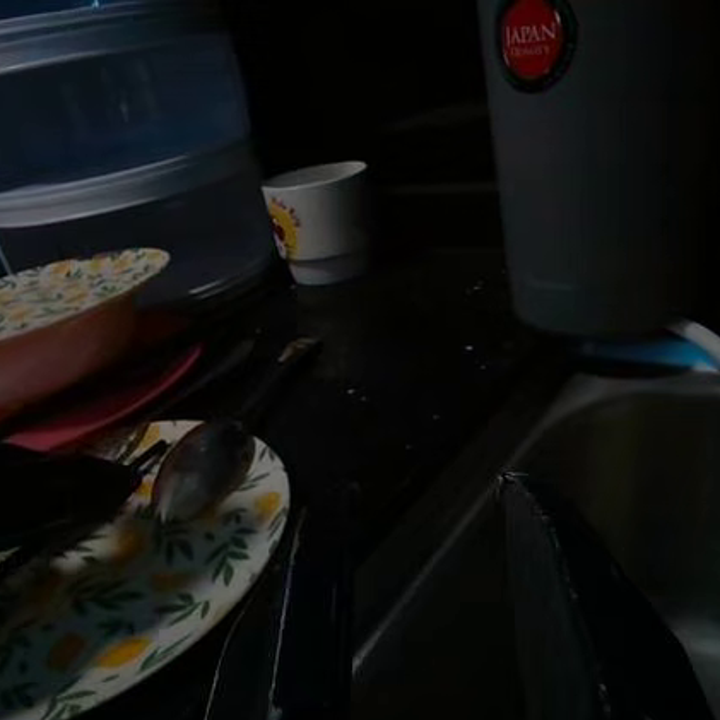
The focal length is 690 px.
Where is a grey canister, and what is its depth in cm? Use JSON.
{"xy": [607, 89], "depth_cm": 31.9}
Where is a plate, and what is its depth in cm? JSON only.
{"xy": [98, 616], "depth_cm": 26.4}
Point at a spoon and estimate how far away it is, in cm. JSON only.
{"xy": [209, 462], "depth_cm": 32.2}
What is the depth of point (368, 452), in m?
0.34
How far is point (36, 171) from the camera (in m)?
0.50
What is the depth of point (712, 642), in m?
0.39
